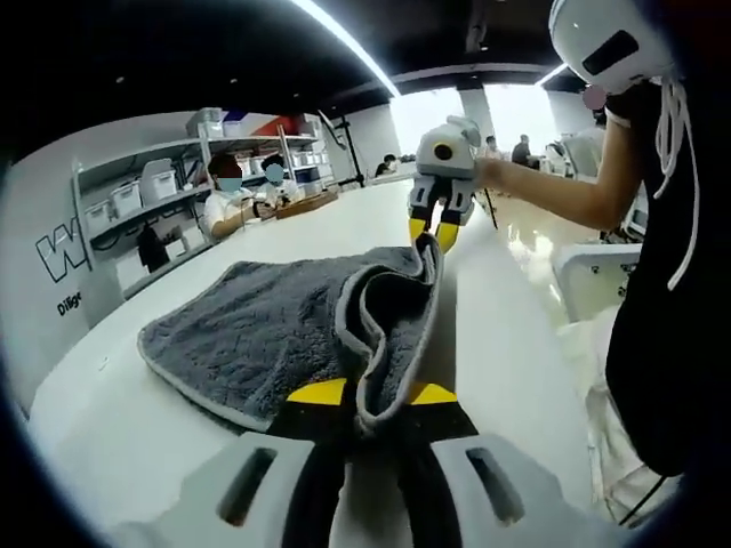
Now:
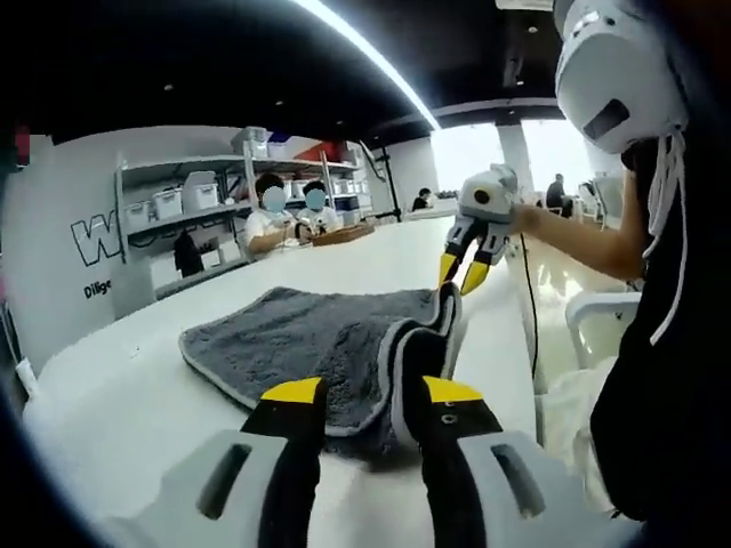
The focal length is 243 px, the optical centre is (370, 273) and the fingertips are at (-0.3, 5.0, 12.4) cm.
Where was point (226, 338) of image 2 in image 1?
[186, 329]
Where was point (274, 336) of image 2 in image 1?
[238, 318]
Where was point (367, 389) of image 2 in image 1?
[351, 367]
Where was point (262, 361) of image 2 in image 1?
[225, 350]
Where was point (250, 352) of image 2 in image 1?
[212, 341]
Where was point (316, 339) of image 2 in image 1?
[286, 315]
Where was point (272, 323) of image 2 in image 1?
[234, 303]
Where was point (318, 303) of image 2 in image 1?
[283, 272]
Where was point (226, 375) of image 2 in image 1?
[187, 374]
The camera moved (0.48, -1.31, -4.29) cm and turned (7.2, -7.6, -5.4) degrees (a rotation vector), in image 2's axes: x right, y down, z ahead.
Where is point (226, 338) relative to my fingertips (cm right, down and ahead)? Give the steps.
Match in image 1: (186, 329)
Lens distortion: too large to triangulate
Estimated depth ≈ 26.7 cm
Right of the camera ≈ -18.6 cm
Down from the camera ≈ 8.4 cm
From the fingertips = (right, down, depth) − fingertips = (-18.6, 8.4, 26.7) − (-0.3, 5.0, 12.4) = (-18.3, 3.4, 14.3) cm
Between the fingers? no
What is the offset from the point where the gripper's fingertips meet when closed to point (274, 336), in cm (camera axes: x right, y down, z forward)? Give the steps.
Match in image 1: (238, 318)
Lens distortion: too large to triangulate
Estimated depth ≈ 27.0 cm
Right of the camera ≈ -11.5 cm
Down from the camera ≈ 7.5 cm
From the fingertips = (right, down, depth) − fingertips = (-11.5, 7.5, 27.0) − (-0.3, 5.0, 12.4) = (-11.2, 2.5, 14.6) cm
Between the fingers? no
